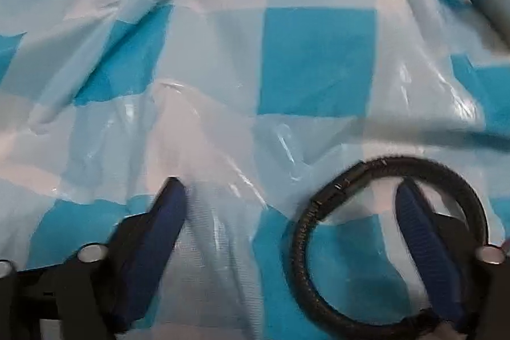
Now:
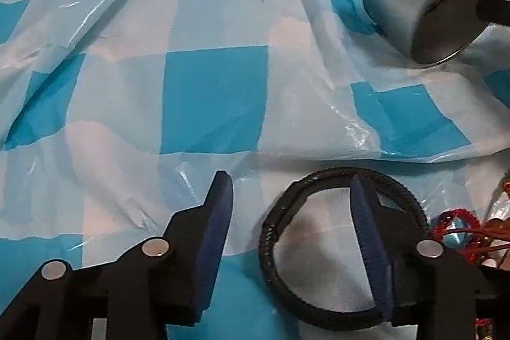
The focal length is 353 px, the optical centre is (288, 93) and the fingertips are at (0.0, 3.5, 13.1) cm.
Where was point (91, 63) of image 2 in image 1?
[180, 15]
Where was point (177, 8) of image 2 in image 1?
out of view
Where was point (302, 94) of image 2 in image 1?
[410, 61]
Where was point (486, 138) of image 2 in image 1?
out of view
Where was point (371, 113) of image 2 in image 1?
[472, 86]
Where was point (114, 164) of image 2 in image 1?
[202, 125]
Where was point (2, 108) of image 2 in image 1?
[76, 58]
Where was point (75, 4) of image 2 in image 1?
out of view
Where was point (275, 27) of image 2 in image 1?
out of view
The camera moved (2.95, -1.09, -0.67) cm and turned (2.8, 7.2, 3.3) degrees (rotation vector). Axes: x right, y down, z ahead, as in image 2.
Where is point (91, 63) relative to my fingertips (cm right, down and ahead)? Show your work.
Match in image 1: (180, 15)
Lens distortion: too large to triangulate
Estimated depth ≈ 17.6 cm
Right of the camera ≈ -11.1 cm
Down from the camera ≈ -1.7 cm
Offset = (right, down, depth) − fingertips = (-11.1, -1.7, 17.6) − (0.0, 3.5, 13.1) = (-11.1, -5.2, 4.5) cm
Would closing now pinch that exact spot? no
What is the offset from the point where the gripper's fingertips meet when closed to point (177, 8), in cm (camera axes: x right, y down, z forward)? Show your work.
Match in image 1: out of view, so can't triangulate
Estimated depth ≈ 19.8 cm
Right of the camera ≈ -6.6 cm
Down from the camera ≈ -5.0 cm
Offset = (right, down, depth) − fingertips = (-6.6, -5.0, 19.8) − (0.0, 3.5, 13.1) = (-6.6, -8.5, 6.7) cm
Would closing now pinch that exact spot? no
